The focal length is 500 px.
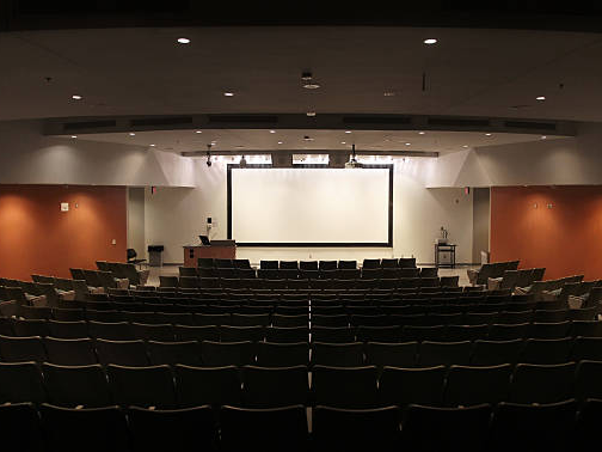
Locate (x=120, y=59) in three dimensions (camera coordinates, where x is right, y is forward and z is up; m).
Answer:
(-2.07, 5.75, 1.91)

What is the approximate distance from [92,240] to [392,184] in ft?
37.9

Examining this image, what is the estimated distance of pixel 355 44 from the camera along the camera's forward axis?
5183mm

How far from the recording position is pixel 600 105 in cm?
811

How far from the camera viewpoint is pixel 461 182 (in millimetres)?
16443

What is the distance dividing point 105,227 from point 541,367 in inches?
563

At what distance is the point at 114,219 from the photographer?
52.8ft

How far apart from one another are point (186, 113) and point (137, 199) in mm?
10770

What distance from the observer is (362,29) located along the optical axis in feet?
15.4

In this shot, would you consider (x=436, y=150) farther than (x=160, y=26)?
Yes

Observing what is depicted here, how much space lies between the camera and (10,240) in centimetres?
1345

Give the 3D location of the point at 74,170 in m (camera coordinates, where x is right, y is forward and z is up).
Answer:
(-6.09, 13.54, 1.50)

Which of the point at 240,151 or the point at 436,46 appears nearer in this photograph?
the point at 436,46

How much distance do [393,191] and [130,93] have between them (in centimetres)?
1425

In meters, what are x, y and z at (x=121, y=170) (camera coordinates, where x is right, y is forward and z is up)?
(-5.38, 15.04, 1.66)

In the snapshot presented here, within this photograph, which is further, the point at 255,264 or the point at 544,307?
the point at 255,264

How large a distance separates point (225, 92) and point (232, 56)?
2.02 metres

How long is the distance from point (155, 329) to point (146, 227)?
14.7m

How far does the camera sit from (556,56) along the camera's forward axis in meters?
5.49

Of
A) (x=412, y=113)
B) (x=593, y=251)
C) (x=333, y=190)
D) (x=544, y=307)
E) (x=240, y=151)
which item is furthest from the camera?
(x=333, y=190)

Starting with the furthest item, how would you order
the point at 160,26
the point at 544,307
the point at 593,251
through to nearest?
1. the point at 593,251
2. the point at 544,307
3. the point at 160,26

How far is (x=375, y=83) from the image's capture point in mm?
6909

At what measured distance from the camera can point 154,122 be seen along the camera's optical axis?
11.5 metres
